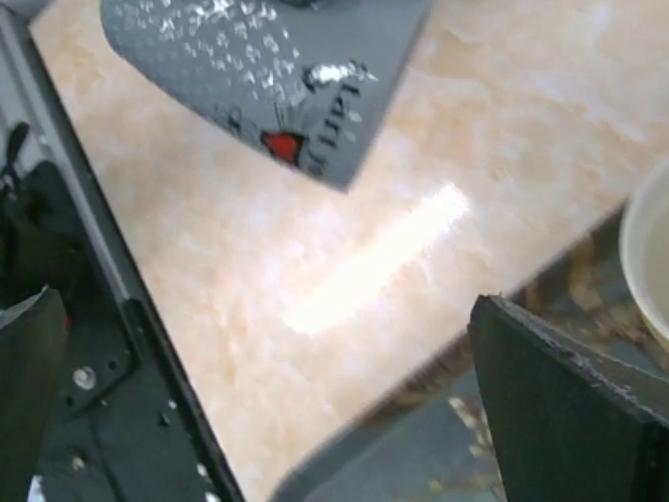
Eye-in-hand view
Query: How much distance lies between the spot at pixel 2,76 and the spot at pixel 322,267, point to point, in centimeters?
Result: 38.0 cm.
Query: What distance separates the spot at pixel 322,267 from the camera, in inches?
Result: 15.6 in.
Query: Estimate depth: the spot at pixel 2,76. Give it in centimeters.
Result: 58.1 cm.
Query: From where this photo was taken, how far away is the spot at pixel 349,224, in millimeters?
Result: 397 mm.
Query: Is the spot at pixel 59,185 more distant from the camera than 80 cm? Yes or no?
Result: No.
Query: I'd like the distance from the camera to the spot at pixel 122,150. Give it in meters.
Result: 0.494 m.
